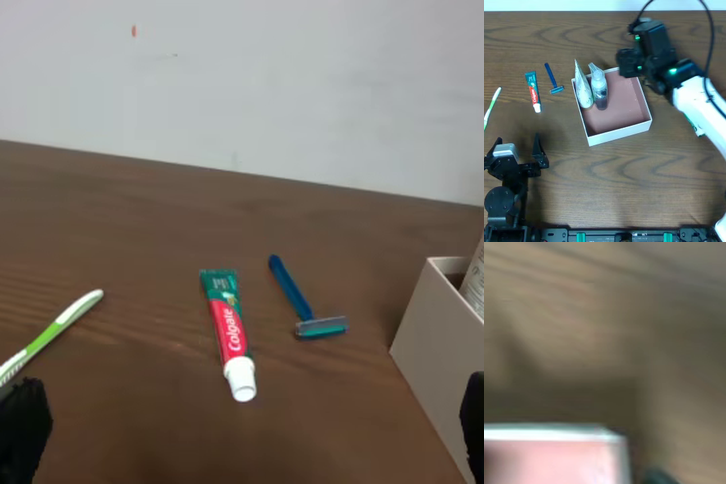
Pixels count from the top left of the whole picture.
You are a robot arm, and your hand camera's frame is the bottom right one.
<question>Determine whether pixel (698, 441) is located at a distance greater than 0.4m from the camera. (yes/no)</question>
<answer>no</answer>
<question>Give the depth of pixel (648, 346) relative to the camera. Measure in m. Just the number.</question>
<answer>0.299</answer>
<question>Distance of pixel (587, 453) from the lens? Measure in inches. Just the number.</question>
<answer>10.9</answer>
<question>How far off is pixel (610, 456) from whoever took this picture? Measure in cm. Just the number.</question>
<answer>27.7</answer>
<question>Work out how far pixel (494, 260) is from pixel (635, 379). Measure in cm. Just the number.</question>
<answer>14.3</answer>
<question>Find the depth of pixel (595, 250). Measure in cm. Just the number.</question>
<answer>32.1</answer>
